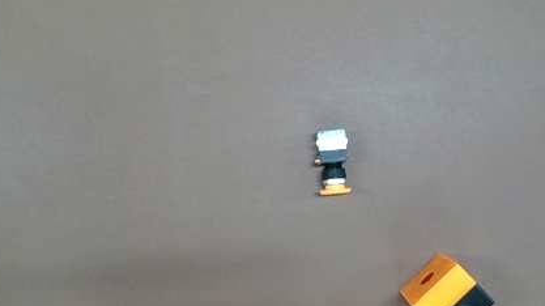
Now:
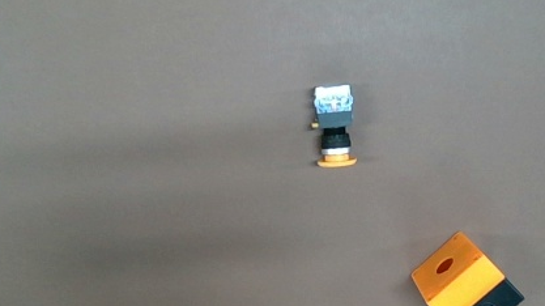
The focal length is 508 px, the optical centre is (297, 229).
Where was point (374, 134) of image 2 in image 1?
[365, 170]
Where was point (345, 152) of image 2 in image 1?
[342, 182]
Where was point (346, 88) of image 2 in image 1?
[342, 131]
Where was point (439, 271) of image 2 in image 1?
[423, 283]
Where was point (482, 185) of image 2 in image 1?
[456, 212]
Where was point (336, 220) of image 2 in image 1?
[335, 242]
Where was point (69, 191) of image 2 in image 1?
[114, 215]
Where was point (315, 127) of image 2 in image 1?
[317, 163]
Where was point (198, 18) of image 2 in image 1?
[226, 80]
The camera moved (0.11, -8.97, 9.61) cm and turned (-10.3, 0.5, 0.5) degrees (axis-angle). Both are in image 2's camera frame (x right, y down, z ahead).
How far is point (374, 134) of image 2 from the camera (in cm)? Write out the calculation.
Same point in image 1: (365, 170)
Lens distortion: small
Corrected for the turn = (365, 170) rotated by (10.3, -0.5, -0.5) degrees = (362, 74)
Shift in y = 74 - 134 = -60 px
Pixels from centre = 74 - 229 = -155 px
Depth = (focal length · move down - pixels from centre · move ahead) / shift = (508 · (-8.97) - (-155) · 9.61) / (-60) = (-4556.76 - (-1489.55)) / (-60) = -3067.21 / (-60) = 51.1 cm
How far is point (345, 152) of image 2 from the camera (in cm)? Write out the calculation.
Same point in image 1: (342, 182)
Lens distortion: small
Corrected for the turn = (342, 182) rotated by (10.3, -0.5, -0.5) degrees = (338, 87)
Shift in y = 87 - 152 = -65 px
Pixels from centre = 87 - 229 = -142 px
Depth = (focal length · move down - pixels from centre · move ahead) / shift = (508 · (-8.97) - (-142) · 9.61) / (-65) = (-4556.76 - (-1364.62)) / (-65) = -3192.14 / (-65) = 49.1 cm
